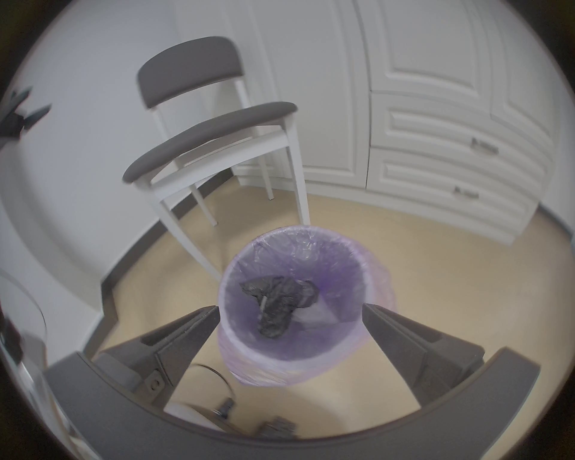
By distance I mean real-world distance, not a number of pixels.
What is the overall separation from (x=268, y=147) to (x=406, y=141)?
0.454 metres

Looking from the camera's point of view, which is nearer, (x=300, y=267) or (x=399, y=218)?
(x=300, y=267)

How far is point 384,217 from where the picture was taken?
584mm

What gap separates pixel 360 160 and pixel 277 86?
1.399 feet

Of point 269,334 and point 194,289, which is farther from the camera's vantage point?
point 194,289

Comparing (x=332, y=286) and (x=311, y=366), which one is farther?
(x=332, y=286)

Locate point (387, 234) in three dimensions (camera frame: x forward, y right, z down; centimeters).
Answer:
(52.5, 37.5, 1.5)

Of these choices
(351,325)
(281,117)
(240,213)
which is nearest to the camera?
(351,325)

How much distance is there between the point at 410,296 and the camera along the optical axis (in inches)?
13.95

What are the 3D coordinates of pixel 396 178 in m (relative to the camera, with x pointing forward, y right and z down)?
(0.498, 0.415, -0.196)

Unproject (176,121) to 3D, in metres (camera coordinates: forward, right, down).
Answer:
(0.695, -0.679, -0.662)

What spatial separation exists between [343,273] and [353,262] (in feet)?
0.098

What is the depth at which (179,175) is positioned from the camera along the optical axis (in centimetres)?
25.5

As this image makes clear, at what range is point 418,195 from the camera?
0.489 m

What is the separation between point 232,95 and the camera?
1.778ft

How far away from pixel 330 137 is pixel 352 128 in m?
0.093

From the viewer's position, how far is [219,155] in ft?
0.895

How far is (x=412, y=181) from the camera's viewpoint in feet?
1.541

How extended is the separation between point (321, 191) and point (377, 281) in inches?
23.79

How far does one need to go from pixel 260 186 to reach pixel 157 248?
73.9cm

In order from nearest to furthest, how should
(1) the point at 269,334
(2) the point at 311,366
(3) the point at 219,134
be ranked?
(2) the point at 311,366 < (1) the point at 269,334 < (3) the point at 219,134

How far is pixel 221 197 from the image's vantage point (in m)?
0.978

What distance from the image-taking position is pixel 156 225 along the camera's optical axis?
77.8 cm
